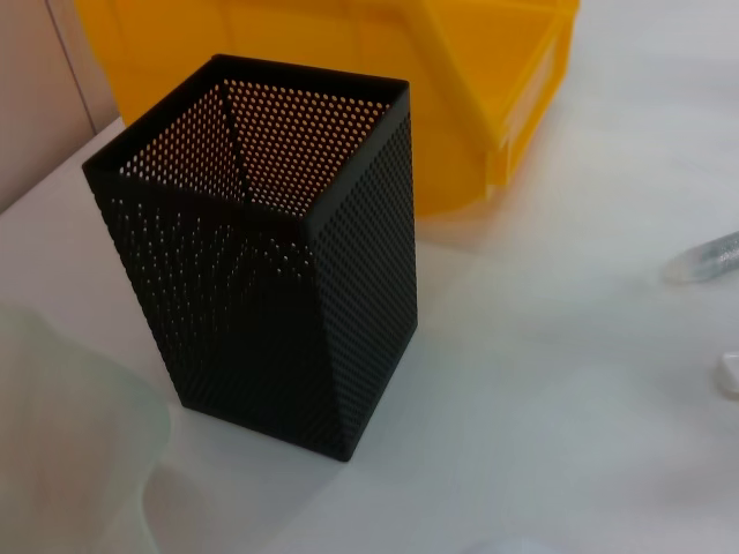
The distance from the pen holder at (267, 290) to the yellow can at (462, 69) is 0.124 meters.
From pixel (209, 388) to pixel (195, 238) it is 0.074 meters.
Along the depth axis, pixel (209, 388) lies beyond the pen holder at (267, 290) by 0.052 meters.
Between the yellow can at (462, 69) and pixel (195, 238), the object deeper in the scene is the yellow can at (462, 69).
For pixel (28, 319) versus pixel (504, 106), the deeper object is pixel (504, 106).
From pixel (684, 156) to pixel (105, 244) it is 0.293 meters.
